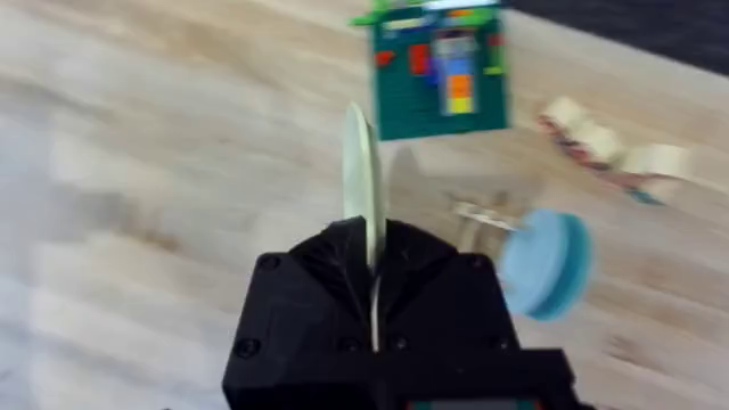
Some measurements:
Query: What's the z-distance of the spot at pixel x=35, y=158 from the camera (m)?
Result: 0.512
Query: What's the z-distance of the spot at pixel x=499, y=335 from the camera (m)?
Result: 0.122
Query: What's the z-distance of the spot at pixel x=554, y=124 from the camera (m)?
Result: 0.479
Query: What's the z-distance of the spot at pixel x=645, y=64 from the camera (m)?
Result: 0.501
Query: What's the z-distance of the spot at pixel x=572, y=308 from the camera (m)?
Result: 0.491
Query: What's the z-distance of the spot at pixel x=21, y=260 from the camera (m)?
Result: 0.505
